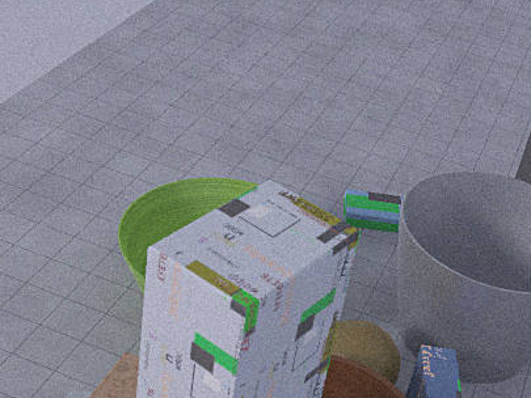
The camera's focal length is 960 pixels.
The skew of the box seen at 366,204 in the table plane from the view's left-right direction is 2 degrees.
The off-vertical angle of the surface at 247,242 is 90 degrees.
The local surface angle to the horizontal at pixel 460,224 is 78 degrees.
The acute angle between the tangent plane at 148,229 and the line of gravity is 23 degrees.
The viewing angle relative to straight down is 56 degrees.
